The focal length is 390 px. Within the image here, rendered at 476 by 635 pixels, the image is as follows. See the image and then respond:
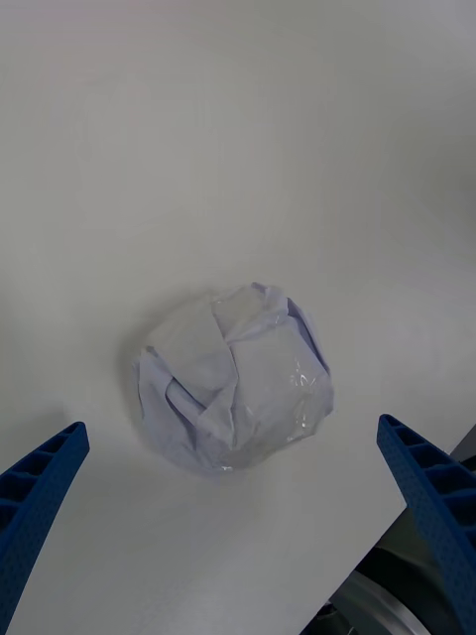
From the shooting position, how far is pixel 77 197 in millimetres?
193

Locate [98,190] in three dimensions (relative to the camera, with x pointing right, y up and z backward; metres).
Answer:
(-0.070, 0.066, -0.198)

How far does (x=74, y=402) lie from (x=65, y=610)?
0.262 feet

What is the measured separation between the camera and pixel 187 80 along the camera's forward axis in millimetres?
238

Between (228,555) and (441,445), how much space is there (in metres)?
0.150

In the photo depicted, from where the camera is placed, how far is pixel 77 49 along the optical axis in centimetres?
21.4

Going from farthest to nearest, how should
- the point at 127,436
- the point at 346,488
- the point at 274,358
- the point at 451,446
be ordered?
the point at 451,446
the point at 346,488
the point at 127,436
the point at 274,358

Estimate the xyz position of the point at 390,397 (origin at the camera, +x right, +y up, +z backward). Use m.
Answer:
(0.093, -0.047, -0.236)

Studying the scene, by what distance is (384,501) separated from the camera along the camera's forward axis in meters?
0.218

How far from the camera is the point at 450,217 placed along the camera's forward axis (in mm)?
302

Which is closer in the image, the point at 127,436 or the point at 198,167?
the point at 127,436

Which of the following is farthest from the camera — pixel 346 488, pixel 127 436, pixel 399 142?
pixel 399 142

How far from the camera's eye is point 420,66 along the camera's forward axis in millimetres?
343

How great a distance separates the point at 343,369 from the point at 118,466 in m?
0.133

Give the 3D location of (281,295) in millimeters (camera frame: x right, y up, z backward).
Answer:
(18, 10, -157)

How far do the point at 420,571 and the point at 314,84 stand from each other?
1.425 feet

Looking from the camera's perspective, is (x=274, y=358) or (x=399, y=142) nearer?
(x=274, y=358)

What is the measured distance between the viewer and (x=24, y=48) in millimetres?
202

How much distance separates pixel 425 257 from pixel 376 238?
45 mm

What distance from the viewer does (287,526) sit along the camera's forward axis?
193 millimetres

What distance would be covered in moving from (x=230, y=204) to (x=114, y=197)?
2.56 inches

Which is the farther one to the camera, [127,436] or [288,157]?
[288,157]

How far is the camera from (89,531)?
16.0 cm
